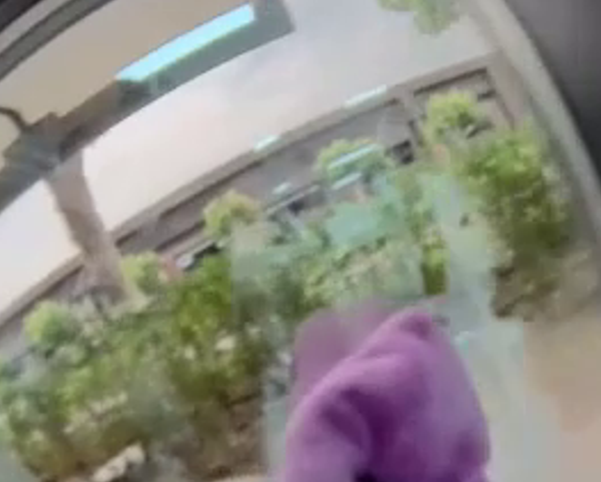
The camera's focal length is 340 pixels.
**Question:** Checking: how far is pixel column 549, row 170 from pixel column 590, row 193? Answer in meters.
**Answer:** 0.025 m

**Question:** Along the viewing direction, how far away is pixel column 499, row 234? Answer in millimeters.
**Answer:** 166 mm

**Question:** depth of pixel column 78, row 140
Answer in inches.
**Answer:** 6.8 in

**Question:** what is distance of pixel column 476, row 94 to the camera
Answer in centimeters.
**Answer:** 16.8 cm

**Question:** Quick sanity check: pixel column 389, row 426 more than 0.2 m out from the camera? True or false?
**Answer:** False

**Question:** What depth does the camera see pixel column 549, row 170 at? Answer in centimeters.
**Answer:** 15.8 cm

